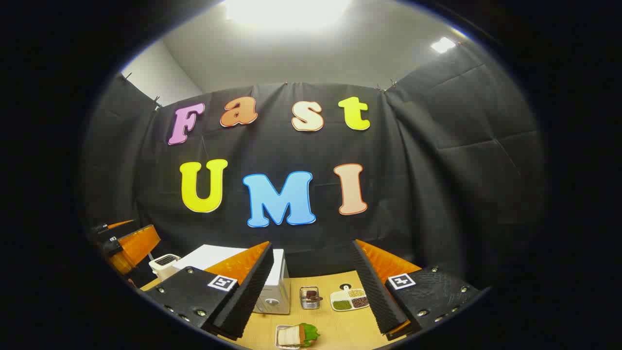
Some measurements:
### I'd like the distance from the camera to point [377, 254].
[A] 23.6 centimeters [B] 10.9 centimeters
B

### I'd like the distance from the camera to point [234, 178].
[A] 112.7 centimeters [B] 178.6 centimeters [C] 71.1 centimeters [D] 283.0 centimeters
C

### I'd like the distance from the camera to point [389, 178].
[A] 82.9 centimeters [B] 126.6 centimeters
A

### I'd like the distance from the camera to point [347, 243].
[A] 76.4 centimeters [B] 668.6 centimeters [C] 157.4 centimeters [D] 324.4 centimeters
A

### I'd like the distance from the camera to point [223, 90].
[A] 124.9 centimeters [B] 72.7 centimeters
B

### I'd like the distance from the camera to point [239, 195].
[A] 70.8 centimeters [B] 43.9 centimeters
A

